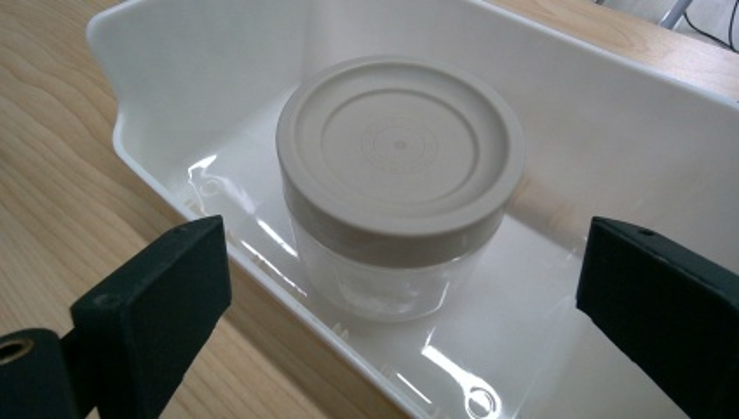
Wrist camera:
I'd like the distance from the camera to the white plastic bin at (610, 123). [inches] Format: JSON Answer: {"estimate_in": 6.3}
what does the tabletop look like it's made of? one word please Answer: wood
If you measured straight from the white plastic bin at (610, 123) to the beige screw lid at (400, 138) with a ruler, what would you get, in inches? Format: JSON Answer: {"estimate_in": 3.9}
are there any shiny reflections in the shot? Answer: yes, there are bright glints of light on the glossy white surface.
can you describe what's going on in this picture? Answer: a clear round container with a greyish-beige lid is sitting inside a glossy white bin. the bin is on a light wood-grain surface, and two dark gripper fingers reach in from the left and right edges.
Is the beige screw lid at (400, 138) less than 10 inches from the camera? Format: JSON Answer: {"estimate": true}
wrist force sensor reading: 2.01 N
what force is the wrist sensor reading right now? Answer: the wrist force sensor reads 2.01 N.
